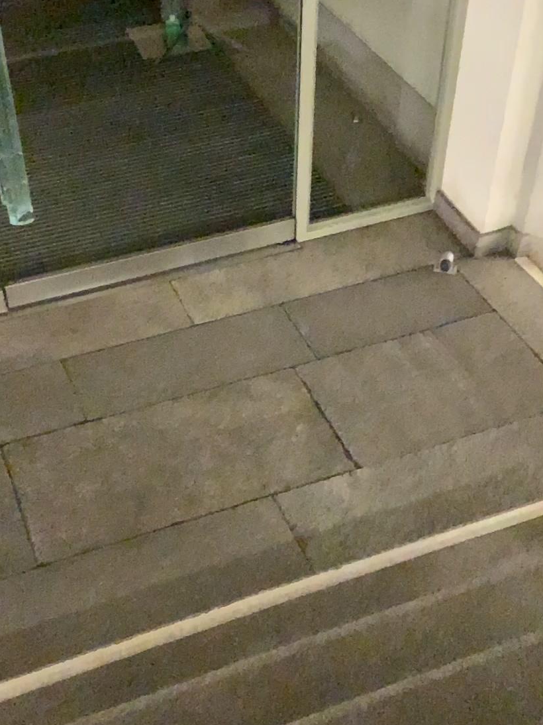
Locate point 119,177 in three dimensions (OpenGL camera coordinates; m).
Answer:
(-0.71, 0.87, -4.93)

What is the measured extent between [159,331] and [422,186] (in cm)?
151

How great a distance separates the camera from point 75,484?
11.4 ft

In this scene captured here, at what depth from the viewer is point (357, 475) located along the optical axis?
3.49 meters

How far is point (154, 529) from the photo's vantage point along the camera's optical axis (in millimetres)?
3336

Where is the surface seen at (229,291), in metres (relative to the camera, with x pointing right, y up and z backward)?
(-0.17, 0.29, -4.26)

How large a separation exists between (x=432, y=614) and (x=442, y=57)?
2575mm

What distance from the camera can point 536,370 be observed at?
389 cm

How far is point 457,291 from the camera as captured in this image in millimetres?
4270

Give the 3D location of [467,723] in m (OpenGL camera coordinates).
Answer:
(0.42, -0.78, -2.26)

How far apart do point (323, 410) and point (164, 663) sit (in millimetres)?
1257

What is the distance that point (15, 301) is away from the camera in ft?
13.6

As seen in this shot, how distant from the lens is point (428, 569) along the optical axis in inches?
119

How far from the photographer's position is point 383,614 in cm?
280

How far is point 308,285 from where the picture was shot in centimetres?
429
